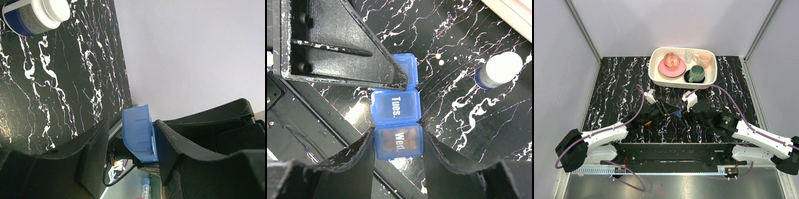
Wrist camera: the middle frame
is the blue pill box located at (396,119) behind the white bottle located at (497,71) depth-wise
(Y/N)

N

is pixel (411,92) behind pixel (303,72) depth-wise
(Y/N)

Y

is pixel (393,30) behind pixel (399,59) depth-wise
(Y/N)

Y

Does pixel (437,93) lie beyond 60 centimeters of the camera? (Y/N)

N

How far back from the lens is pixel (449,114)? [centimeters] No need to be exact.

~33 centimeters

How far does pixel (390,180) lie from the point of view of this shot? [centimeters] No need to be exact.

~33 centimeters

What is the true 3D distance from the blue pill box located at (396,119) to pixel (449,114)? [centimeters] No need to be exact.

~23 centimeters

